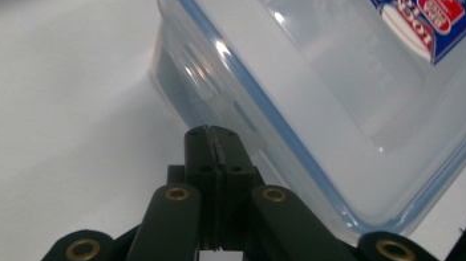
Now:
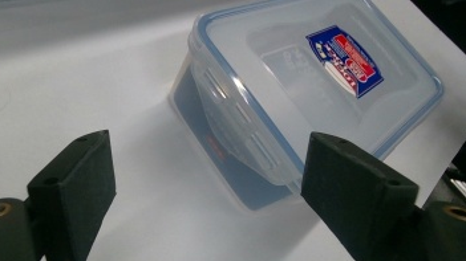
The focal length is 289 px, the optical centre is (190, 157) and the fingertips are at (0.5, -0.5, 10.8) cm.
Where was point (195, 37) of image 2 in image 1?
out of view
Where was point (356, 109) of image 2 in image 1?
[430, 80]
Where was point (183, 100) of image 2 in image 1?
[166, 78]
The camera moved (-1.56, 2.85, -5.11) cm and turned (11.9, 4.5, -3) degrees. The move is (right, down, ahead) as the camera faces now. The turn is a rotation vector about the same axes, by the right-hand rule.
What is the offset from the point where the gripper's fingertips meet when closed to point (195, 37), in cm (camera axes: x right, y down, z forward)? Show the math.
In image 1: out of view, so can't triangulate
Depth by eye ≈ 14.7 cm
Right of the camera = (x - centre x) · depth / focal length = (195 - 190) · 14.7 / 289 = 0.3 cm
Down from the camera = (y - centre y) · depth / focal length = (37 - 157) · 14.7 / 289 = -6.1 cm
From the fingertips = (right, down, depth) - fingertips = (0.3, -6.1, 14.7) - (0.5, -0.5, 10.8) = (-0.2, -5.6, 3.9) cm
If I closed now, would that point be between the fingertips? no
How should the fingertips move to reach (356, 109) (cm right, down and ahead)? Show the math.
In image 1: (430, 80)
Lens distortion: small
Corrected for the turn = (430, 80) rotated by (-11.9, -4.5, 3) degrees = (390, 155)
Parallax in y = 155 - 109 = 46 px
Pixels from centre = 155 - 157 = -2 px
Depth = (focal length · move down - pixels from centre · move ahead) / parallax = (289 · 2.85 - (-2) · (-5.11)) / 46 = (823.65 - 10.22) / 46 = 813.43 / 46 = 17.7 cm
Right of the camera = (x - centre x) · depth / focal length = (356 - 190) · 17.7 / 289 = 10.2 cm
Down from the camera = (y - centre y) · depth / focal length = (109 - 157) · 17.7 / 289 = -2.9 cm
From the fingertips = (right, down, depth) - fingertips = (10.2, -2.9, 17.7) - (0.5, -0.5, 10.8) = (9.7, -2.4, 6.9) cm
If I closed now, would that point be between the fingertips? no
